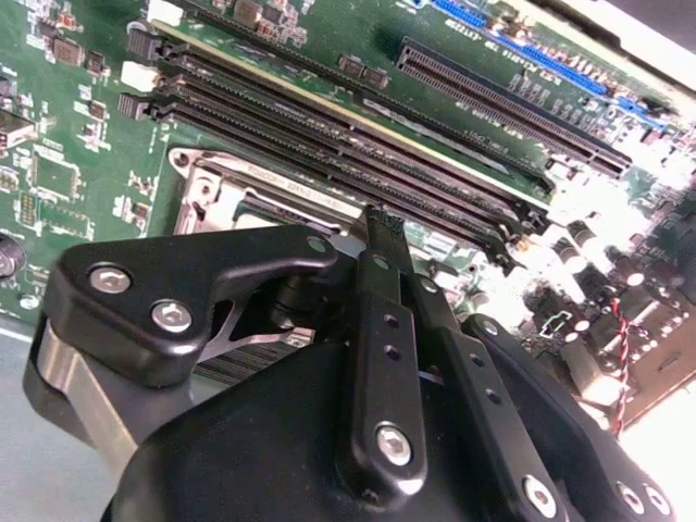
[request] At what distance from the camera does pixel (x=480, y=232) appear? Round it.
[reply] Approx. 17 centimetres.
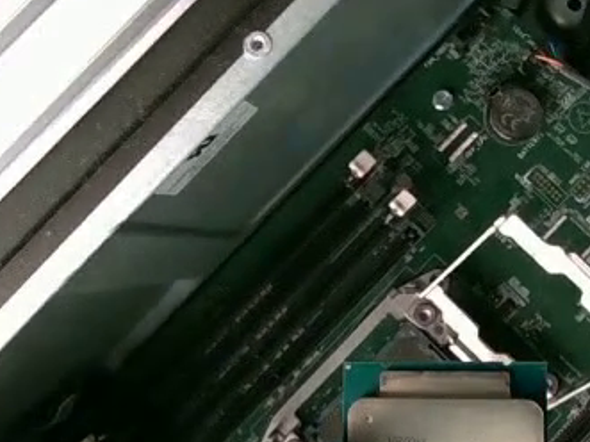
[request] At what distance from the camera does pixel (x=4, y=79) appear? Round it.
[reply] Approx. 32 centimetres.
